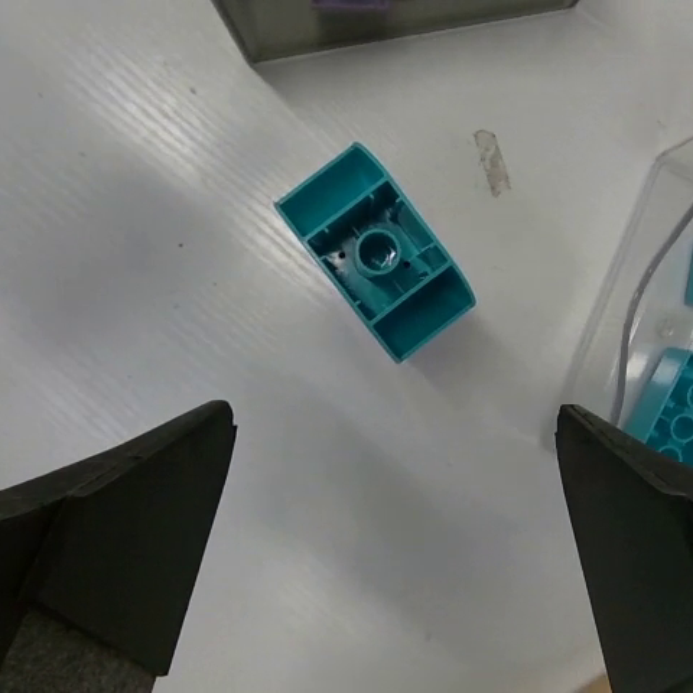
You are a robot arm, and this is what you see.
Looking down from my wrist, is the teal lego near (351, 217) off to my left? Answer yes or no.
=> yes
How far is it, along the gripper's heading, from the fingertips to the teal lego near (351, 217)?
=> Around 51 mm to go.
